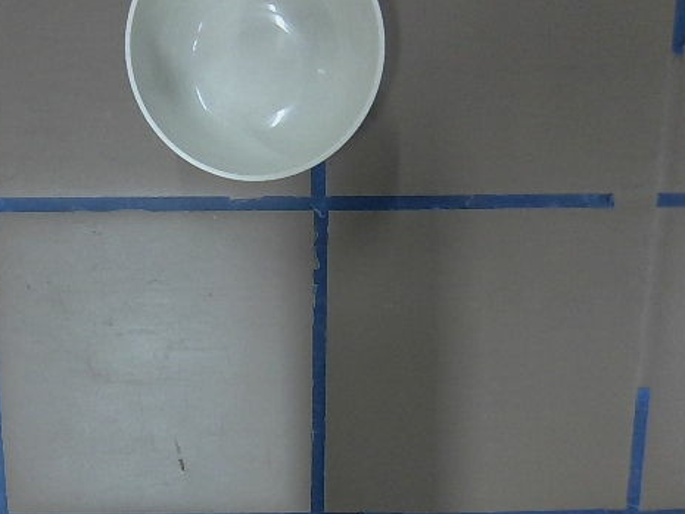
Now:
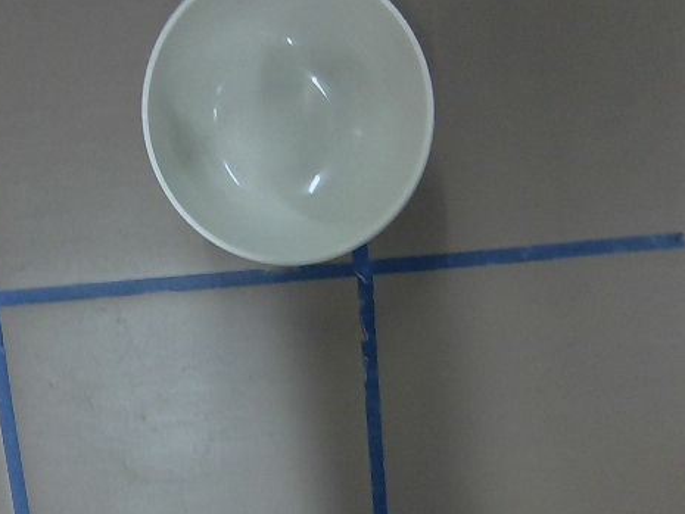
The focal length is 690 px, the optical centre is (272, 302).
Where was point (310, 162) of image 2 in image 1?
[276, 101]
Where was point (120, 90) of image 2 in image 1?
[109, 21]
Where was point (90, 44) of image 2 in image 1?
out of view
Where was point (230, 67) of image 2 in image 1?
[210, 8]
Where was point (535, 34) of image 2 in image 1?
[484, 0]
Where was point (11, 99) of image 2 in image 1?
[11, 21]
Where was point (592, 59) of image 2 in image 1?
[534, 27]
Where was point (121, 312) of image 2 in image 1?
[97, 225]
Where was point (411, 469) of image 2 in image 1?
[350, 390]
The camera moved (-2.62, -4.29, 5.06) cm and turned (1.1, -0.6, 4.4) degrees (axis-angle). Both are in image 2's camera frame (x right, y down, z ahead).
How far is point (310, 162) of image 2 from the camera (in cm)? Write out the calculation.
Match in image 1: (276, 101)
Lens distortion: small
With the camera's turn undone = (276, 101) rotated by (-1.1, 0.6, -4.4) degrees = (268, 115)
Shift in y = 115 - 162 = -47 px
Pixels from centre = 115 - 302 = -187 px
Depth = (focal length * move down - pixels from centre * move ahead) / shift = (690 * (-4.29) - (-187) * 5.06) / (-47) = (-2960.1 - (-946.22)) / (-47) = -2013.88 / (-47) = 42.8 cm
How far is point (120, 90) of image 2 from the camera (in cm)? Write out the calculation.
Match in image 1: (109, 21)
Lens distortion: small
With the camera's turn undone = (109, 21) rotated by (-1.1, 0.6, -4.4) degrees = (97, 50)
Shift in y = 50 - 90 = -40 px
Pixels from centre = 50 - 302 = -252 px
Depth = (focal length * move down - pixels from centre * move ahead) / shift = (690 * (-4.29) - (-252) * 5.06) / (-40) = (-2960.1 - (-1275.12)) / (-40) = -1684.98 / (-40) = 42.1 cm
